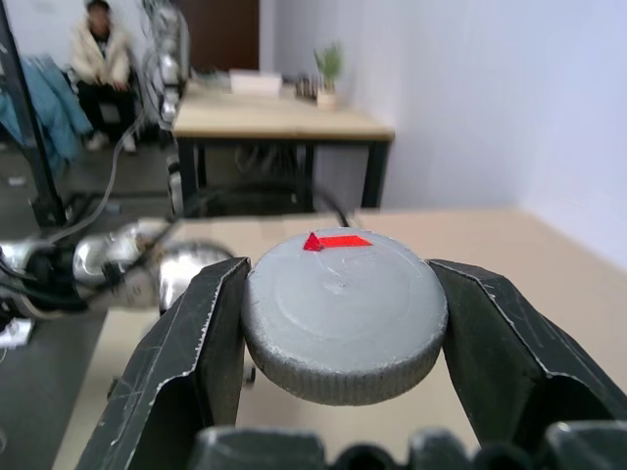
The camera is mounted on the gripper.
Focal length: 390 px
Would you mind estimating how wide the lid is?
a. 0.5 centimetres
b. 1.1 centimetres
c. 4.5 centimetres
d. 2.2 centimetres
Answer: c. 4.5 centimetres
